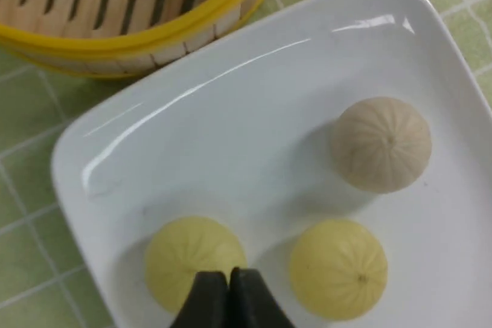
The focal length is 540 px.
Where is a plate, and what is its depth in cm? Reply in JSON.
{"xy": [235, 142], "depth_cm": 31.9}
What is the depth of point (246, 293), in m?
0.102
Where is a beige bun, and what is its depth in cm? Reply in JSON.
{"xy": [381, 144], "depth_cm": 27.8}
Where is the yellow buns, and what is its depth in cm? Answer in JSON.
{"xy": [190, 254], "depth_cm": 28.4}
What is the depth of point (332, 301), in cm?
27.9
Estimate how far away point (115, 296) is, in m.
0.310
